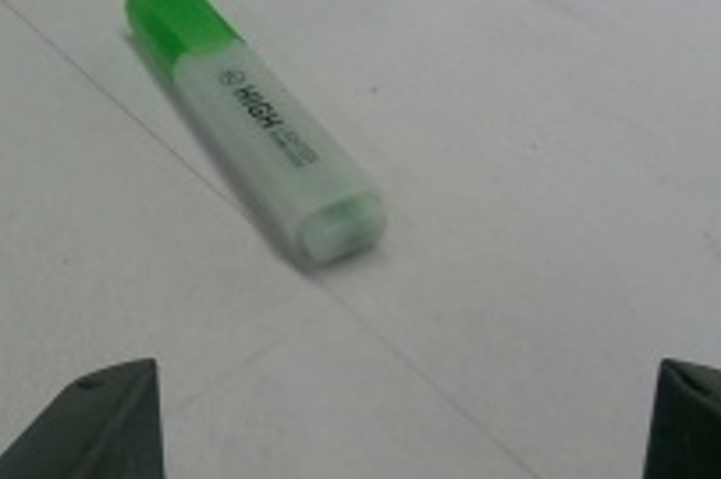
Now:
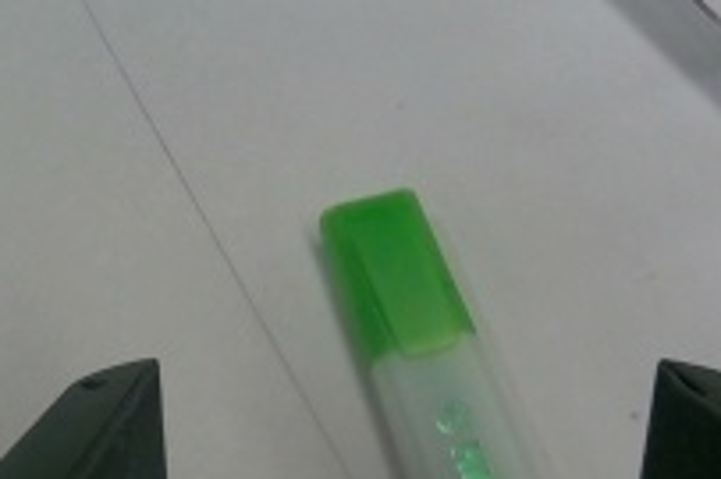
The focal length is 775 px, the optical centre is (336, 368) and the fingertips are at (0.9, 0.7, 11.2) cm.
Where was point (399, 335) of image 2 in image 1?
[189, 46]
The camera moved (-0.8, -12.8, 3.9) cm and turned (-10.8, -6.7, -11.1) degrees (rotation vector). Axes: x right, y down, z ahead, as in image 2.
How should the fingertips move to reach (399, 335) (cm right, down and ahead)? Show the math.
Same point in image 1: (189, 46)
Lens distortion: small
Corrected for the turn = (189, 46) rotated by (10.8, 6.7, 11.1) degrees = (356, -153)
Parallax in y = -153 - 335 = -488 px
Pixels from centre = -153 - 368 = -521 px
Depth = (focal length * move down - pixels from centre * move ahead) / parallax = (775 * (-12.8) - (-521) * 3.9) / (-488) = (-9920 - (-2031.9)) / (-488) = -7888.1 / (-488) = 16.2 cm
Right of the camera = (x - centre x) * depth / focal length = (399 - 336) * 16.2 / 775 = 1.3 cm
Down from the camera = (y - centre y) * depth / focal length = (335 - 368) * 16.2 / 775 = -0.7 cm
Offset = (right, down, depth) - fingertips = (1.3, -0.7, 16.2) - (0.9, 0.7, 11.2) = (0.4, -1.4, 5.0) cm
Between the fingers? no
